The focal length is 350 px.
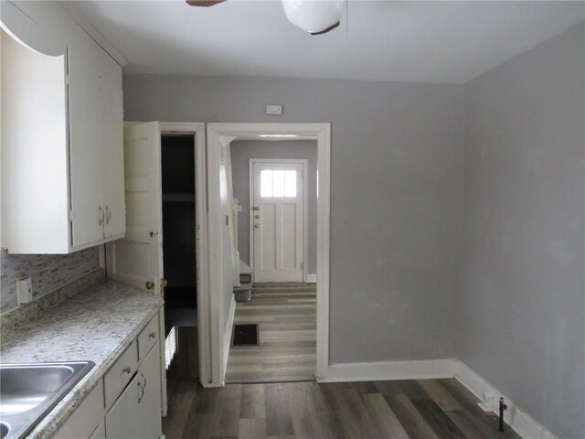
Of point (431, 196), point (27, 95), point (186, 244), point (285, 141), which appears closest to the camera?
point (27, 95)

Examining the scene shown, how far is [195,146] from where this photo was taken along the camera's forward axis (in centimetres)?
264

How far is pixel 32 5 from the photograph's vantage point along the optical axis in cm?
143

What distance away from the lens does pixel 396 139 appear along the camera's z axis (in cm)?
277

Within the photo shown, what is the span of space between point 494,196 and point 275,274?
392 centimetres

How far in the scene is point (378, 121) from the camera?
2.76 m

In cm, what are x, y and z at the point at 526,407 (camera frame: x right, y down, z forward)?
(145, 116, 219)

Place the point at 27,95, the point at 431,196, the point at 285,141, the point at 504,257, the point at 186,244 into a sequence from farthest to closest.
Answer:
the point at 285,141, the point at 186,244, the point at 431,196, the point at 504,257, the point at 27,95

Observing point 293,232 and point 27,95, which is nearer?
point 27,95

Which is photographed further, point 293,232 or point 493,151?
point 293,232

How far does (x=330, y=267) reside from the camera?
9.10 feet

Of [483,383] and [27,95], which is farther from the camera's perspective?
[483,383]

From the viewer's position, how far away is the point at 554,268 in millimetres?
1982

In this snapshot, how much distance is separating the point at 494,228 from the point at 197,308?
2.24 m

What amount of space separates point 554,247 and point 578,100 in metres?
0.79

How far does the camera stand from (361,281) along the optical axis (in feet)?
9.22

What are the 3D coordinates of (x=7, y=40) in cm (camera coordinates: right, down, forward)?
(-125, -78, 155)

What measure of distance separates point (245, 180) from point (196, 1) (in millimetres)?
4587

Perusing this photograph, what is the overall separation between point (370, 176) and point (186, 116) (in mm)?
1466

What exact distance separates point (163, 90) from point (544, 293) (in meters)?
2.83

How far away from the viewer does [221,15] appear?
5.75 ft

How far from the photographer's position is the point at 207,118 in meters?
2.63

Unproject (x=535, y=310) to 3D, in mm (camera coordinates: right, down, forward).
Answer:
(1456, 546, 2121)
